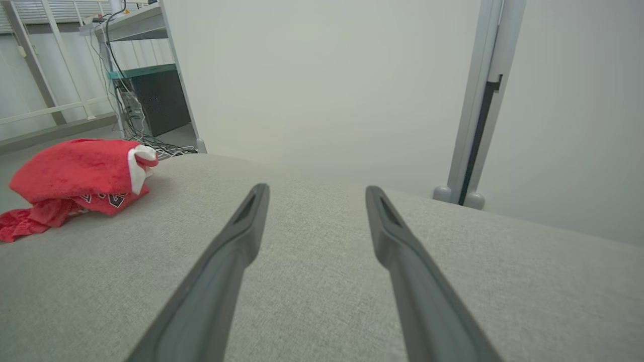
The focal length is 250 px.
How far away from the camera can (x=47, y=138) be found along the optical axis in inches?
77.34

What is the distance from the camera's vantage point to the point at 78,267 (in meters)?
0.254

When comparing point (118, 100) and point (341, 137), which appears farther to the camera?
point (118, 100)

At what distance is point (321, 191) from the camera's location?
1.233 feet

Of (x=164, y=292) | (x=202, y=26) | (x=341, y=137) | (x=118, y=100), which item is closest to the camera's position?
(x=164, y=292)

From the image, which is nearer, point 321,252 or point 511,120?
point 321,252

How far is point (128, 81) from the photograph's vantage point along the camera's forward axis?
63.54 inches

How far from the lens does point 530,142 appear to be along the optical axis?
1.536 ft

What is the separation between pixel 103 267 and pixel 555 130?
716 millimetres

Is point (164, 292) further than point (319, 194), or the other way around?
point (319, 194)

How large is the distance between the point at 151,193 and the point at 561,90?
2.353ft

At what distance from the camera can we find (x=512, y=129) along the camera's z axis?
18.68 inches

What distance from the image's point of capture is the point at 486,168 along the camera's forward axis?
1.741 ft

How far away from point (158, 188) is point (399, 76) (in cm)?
52.5

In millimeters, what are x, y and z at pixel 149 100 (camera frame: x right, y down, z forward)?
(-1245, -571, 1758)

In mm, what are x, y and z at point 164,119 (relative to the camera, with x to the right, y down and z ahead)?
(-1217, -461, 1889)

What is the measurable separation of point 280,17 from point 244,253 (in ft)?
2.312

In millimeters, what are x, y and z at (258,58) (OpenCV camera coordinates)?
(-181, -353, 714)

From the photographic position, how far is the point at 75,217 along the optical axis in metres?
0.344

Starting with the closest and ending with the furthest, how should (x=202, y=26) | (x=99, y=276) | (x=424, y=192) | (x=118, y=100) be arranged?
(x=99, y=276) → (x=424, y=192) → (x=202, y=26) → (x=118, y=100)

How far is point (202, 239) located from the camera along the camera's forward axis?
278 millimetres

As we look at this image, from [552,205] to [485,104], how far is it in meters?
0.252

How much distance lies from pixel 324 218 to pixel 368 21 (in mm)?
459
